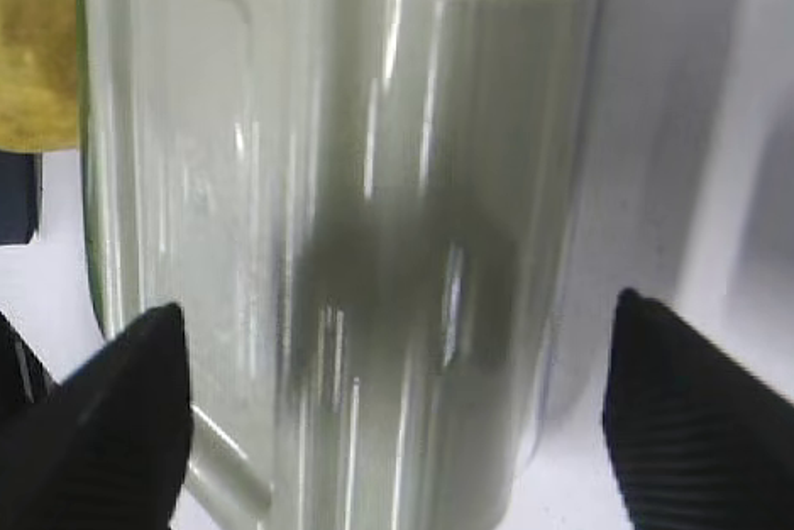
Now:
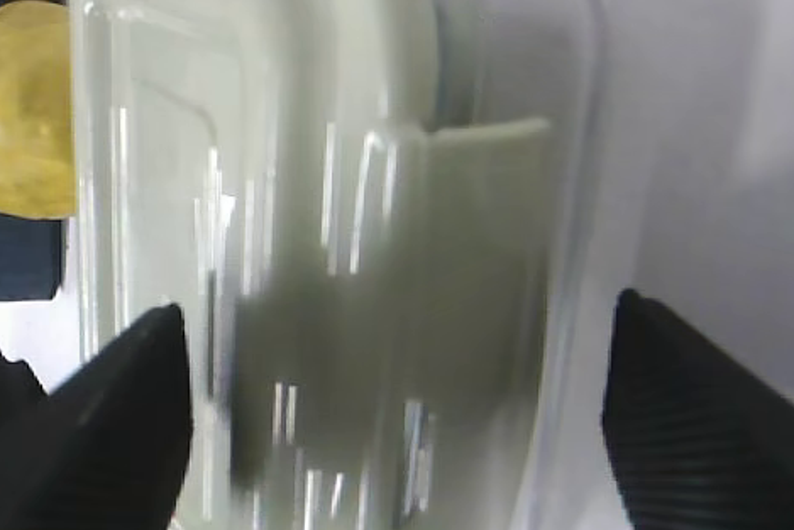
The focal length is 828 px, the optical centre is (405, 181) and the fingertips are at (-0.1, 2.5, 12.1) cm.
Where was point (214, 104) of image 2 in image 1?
out of view
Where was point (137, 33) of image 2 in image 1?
out of view
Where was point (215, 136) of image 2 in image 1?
[251, 23]
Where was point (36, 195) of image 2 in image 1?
[21, 127]
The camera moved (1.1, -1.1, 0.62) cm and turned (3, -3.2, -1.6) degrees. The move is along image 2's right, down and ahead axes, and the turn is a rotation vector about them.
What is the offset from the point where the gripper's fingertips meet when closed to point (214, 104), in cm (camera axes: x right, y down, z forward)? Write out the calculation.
Match in image 1: out of view, so can't triangulate
Estimated depth: about 11.0 cm
Right of the camera = (x - centre x) * depth / focal length = (214 - 405) * 11.0 / 828 = -2.5 cm
Down from the camera = (y - centre y) * depth / focal length = (104 - 181) * 11.0 / 828 = -1.0 cm
Offset = (right, down, depth) - fingertips = (-2.5, -1.0, 11.0) - (-0.1, 2.5, 12.1) = (-2.4, -3.5, -1.1) cm
Would closing now pinch that exact spot? no
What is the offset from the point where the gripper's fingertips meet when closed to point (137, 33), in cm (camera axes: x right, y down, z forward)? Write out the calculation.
Match in image 1: out of view, so can't triangulate
Estimated depth: about 12.9 cm
Right of the camera = (x - centre x) * depth / focal length = (137 - 405) * 12.9 / 828 = -4.2 cm
Down from the camera = (y - centre y) * depth / focal length = (33 - 181) * 12.9 / 828 = -2.3 cm
Offset = (right, down, depth) - fingertips = (-4.2, -2.3, 12.9) - (-0.1, 2.5, 12.1) = (-4.1, -4.8, 0.8) cm
Would closing now pinch that exact spot? no
